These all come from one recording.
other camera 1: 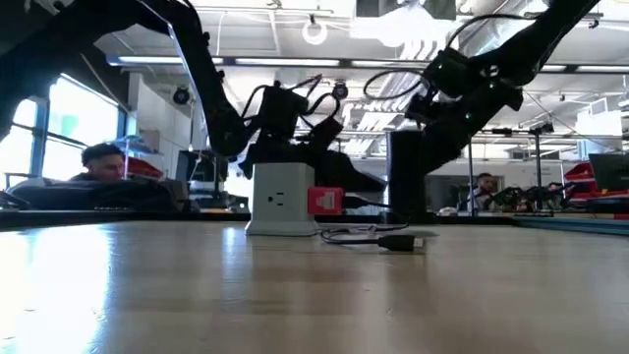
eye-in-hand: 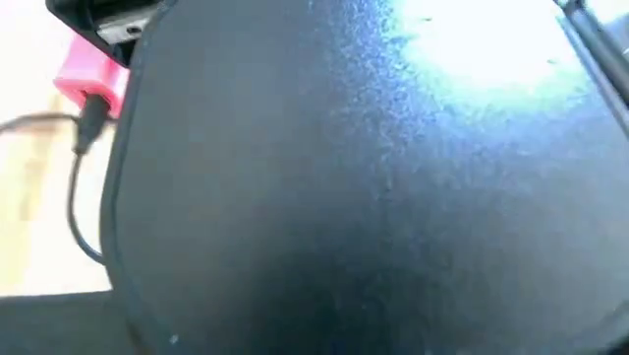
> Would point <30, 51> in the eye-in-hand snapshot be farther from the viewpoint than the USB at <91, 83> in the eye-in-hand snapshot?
Yes.
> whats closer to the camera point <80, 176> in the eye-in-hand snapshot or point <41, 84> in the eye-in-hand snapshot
Point <80, 176> in the eye-in-hand snapshot.
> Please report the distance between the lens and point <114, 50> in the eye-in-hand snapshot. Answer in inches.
5.7 inches.
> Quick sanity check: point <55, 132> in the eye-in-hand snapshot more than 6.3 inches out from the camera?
Yes.
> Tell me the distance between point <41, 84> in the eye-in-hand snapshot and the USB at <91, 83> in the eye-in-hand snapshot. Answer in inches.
4.4 inches.
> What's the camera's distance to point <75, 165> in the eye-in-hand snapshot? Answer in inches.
8.2 inches.
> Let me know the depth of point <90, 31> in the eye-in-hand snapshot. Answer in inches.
5.3 inches.
